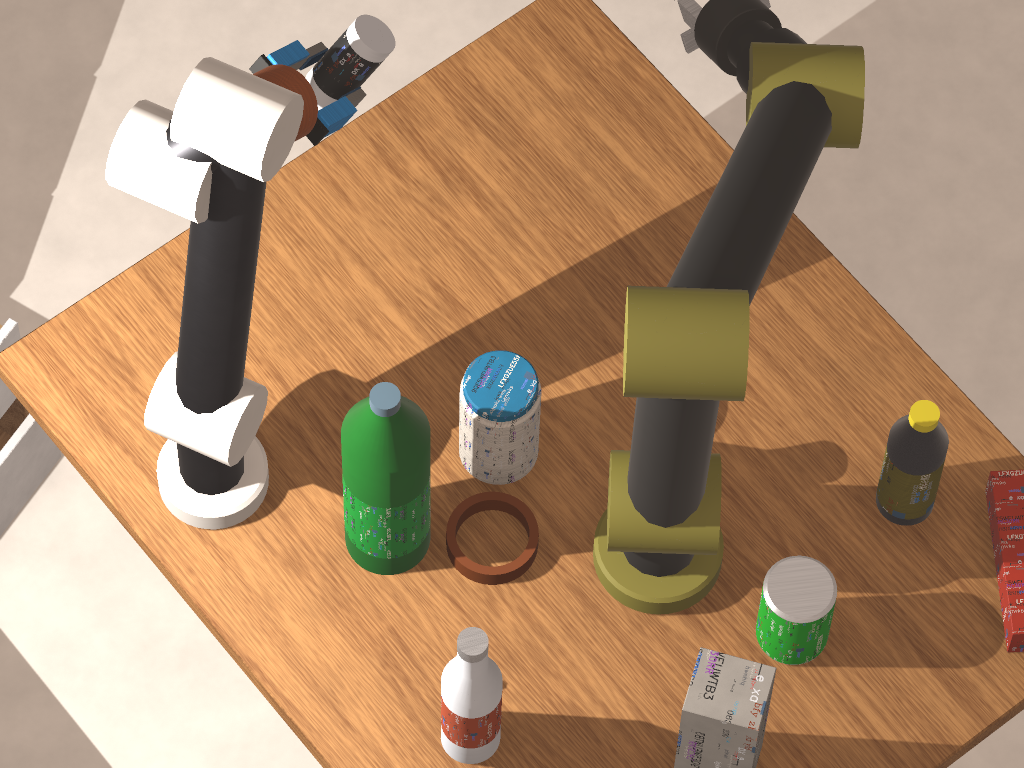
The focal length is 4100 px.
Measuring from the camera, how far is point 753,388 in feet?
14.130

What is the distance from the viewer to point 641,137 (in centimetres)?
444.9

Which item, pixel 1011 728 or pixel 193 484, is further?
pixel 1011 728

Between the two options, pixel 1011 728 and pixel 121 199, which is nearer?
pixel 1011 728

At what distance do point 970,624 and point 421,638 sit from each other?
560mm

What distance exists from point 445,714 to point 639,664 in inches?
9.34

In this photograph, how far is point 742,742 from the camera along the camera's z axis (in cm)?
394.9

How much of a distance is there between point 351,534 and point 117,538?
0.928m

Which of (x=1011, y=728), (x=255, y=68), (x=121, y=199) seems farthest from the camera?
(x=121, y=199)

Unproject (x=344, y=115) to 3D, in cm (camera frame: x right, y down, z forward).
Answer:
(-16.4, -26.2, 400.1)

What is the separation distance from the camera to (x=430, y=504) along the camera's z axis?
4143mm

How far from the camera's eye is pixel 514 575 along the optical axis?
4188mm

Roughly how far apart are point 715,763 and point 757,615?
225mm

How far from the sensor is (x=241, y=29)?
5375 millimetres

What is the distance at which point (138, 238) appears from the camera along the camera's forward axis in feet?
17.138

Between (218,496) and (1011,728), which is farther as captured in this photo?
(1011,728)

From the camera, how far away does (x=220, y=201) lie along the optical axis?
3826 mm

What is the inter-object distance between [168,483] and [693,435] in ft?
2.092

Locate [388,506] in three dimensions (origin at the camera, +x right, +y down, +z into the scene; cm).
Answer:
(-12.2, 12.1, 405.7)

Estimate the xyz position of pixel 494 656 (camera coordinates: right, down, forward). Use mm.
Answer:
(-18, 276, 4157)

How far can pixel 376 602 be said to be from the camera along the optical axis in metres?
4.183

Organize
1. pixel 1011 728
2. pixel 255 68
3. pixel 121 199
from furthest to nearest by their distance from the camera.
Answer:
pixel 121 199 > pixel 1011 728 > pixel 255 68

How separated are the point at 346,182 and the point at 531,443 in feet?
1.336
